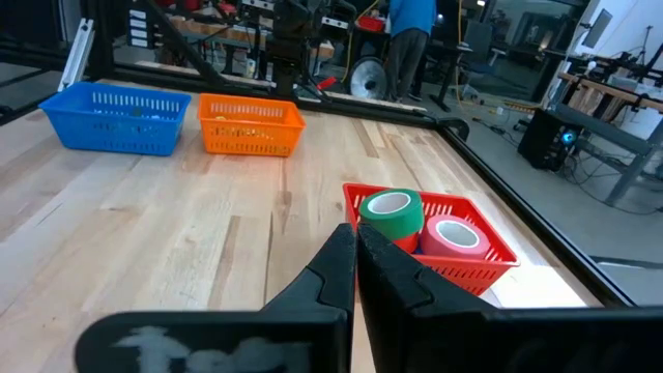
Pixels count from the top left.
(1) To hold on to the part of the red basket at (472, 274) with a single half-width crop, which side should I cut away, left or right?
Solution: left
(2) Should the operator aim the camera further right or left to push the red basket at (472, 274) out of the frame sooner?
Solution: left
